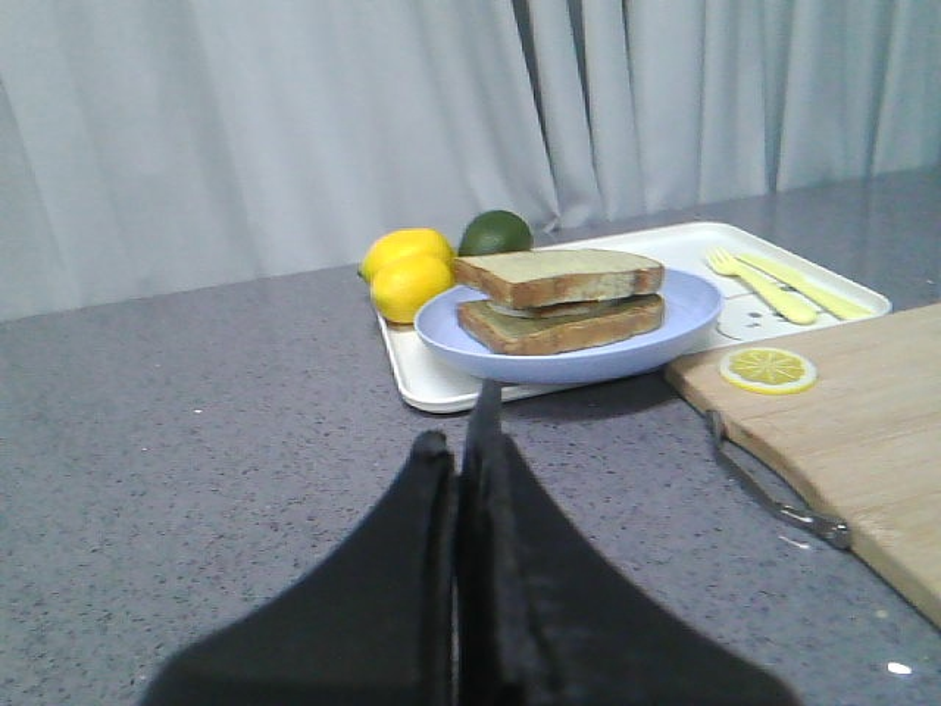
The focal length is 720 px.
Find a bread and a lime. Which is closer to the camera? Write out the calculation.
Bread: pixel (505, 334), depth: about 49.8 cm
Lime: pixel (497, 231), depth: about 65.6 cm
Compare the depths: 49.8 < 65.6
Closer to the camera: bread
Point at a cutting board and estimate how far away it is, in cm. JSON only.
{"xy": [854, 441], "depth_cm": 38.6}
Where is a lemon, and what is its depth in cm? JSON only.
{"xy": [769, 371], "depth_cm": 45.5}
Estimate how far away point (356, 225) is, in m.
0.785
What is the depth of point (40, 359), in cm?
63.6
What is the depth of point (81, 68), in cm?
66.0
